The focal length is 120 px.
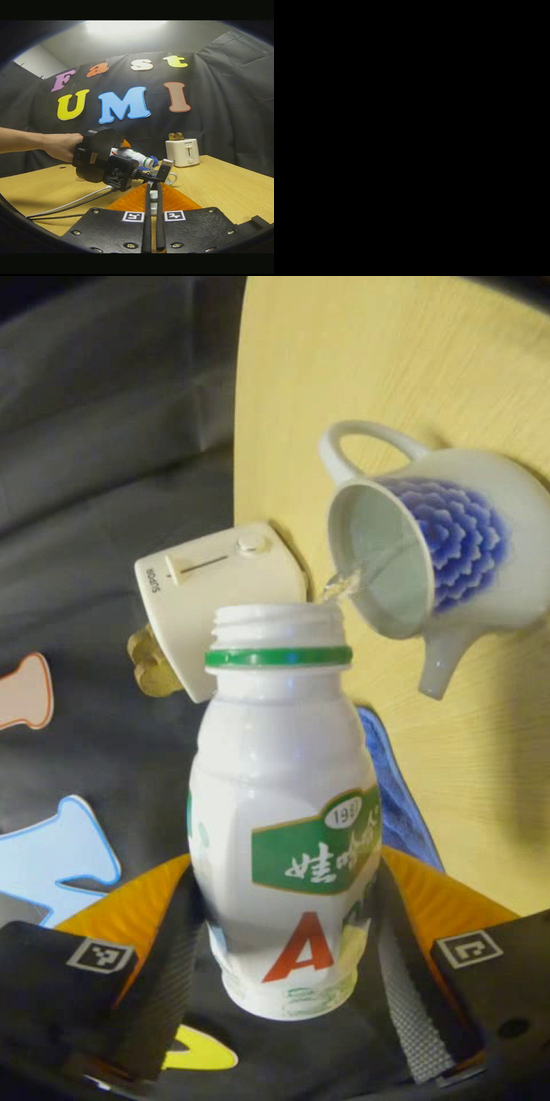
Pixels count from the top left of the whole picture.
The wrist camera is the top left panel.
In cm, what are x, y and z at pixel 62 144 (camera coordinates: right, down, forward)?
(-14.9, 1.2, 19.2)

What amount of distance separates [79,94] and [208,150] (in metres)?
1.103

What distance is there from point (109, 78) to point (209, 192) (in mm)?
996

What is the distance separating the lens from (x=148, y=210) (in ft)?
0.247

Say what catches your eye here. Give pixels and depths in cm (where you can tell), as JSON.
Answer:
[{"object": "teapot lid", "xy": [154, 196], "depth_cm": 10.3}, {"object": "bottle", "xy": [129, 154]}, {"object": "wooden table", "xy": [236, 190]}, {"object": "white toaster", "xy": [182, 152], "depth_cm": 49.8}]

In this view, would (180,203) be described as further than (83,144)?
No

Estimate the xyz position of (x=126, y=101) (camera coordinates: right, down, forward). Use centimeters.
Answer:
(-7.0, -27.5, 73.9)

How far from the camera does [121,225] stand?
50 mm

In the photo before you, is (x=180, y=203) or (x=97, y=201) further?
(x=97, y=201)

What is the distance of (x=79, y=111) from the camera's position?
30.77 inches

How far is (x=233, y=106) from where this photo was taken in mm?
557

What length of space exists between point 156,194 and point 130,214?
0.049 metres

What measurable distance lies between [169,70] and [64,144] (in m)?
0.897

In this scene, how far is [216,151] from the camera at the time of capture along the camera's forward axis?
25.27 inches

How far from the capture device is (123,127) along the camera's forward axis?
0.733m

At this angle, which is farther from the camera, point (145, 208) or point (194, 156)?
point (194, 156)

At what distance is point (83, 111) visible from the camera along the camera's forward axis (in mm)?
777

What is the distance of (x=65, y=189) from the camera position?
314mm
